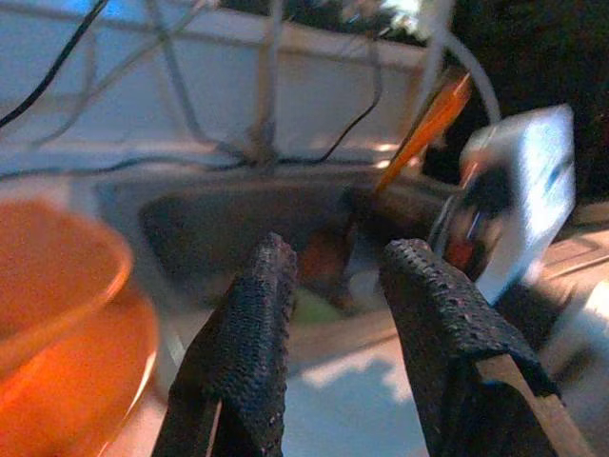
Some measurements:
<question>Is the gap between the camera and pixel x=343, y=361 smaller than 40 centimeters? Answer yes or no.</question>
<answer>Yes.</answer>
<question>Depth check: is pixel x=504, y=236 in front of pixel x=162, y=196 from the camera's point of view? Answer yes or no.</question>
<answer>Yes.</answer>
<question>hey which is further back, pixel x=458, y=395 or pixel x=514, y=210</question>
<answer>Pixel x=514, y=210.</answer>
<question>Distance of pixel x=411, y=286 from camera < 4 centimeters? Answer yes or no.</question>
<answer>No.</answer>
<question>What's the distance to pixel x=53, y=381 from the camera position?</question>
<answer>19.2 centimeters.</answer>
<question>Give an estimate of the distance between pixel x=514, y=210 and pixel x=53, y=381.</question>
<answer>23.1 centimeters.</answer>
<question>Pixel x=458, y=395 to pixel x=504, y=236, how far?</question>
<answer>10.6 centimeters.</answer>
